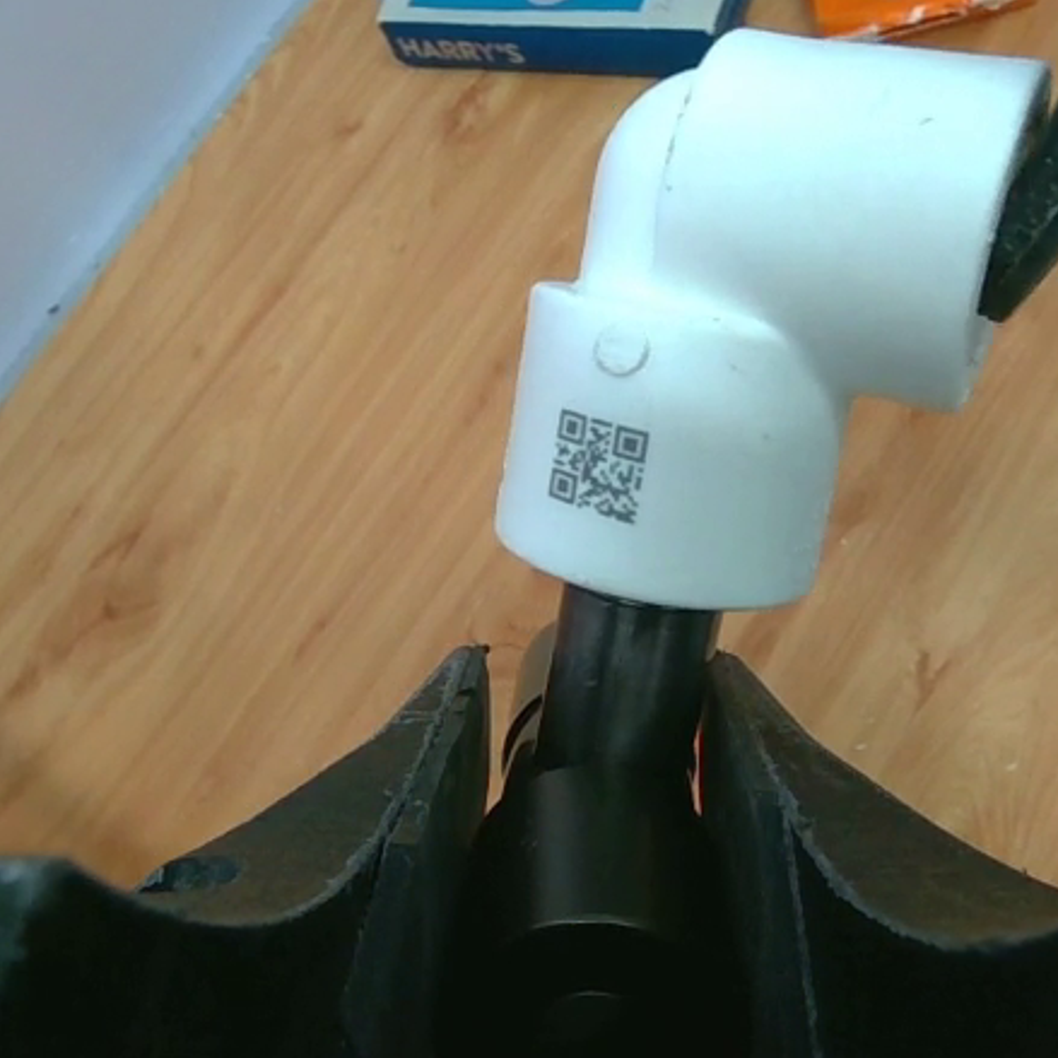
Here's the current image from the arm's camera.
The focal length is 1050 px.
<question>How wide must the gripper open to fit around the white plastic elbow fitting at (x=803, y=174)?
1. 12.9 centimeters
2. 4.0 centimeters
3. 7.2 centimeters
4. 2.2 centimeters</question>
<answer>2. 4.0 centimeters</answer>
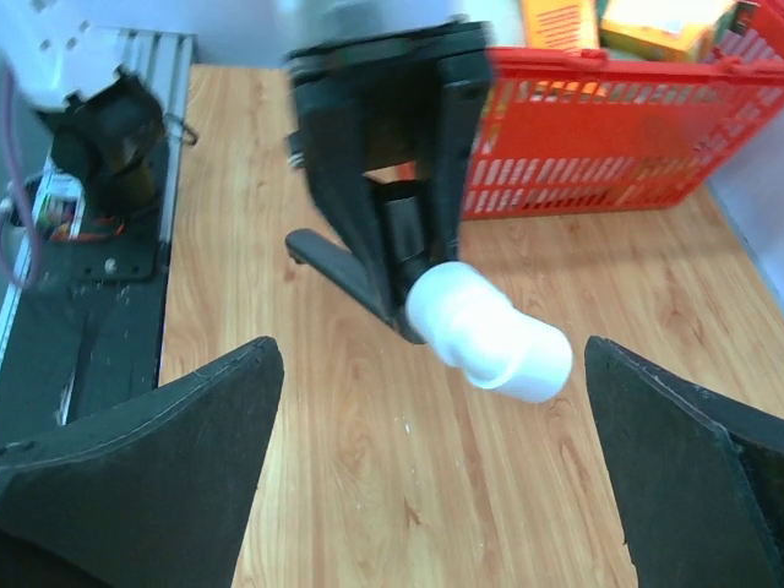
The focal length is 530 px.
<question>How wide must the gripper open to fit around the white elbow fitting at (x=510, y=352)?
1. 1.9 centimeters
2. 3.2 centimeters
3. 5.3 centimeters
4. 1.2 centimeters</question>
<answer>2. 3.2 centimeters</answer>
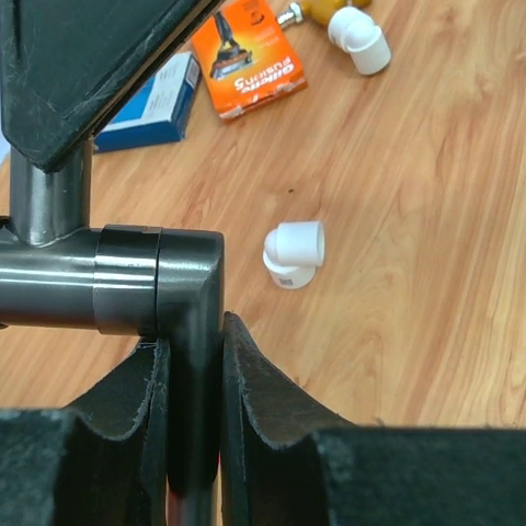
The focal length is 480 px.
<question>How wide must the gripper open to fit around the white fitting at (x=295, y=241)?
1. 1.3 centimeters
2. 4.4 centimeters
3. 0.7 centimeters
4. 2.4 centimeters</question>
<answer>2. 4.4 centimeters</answer>
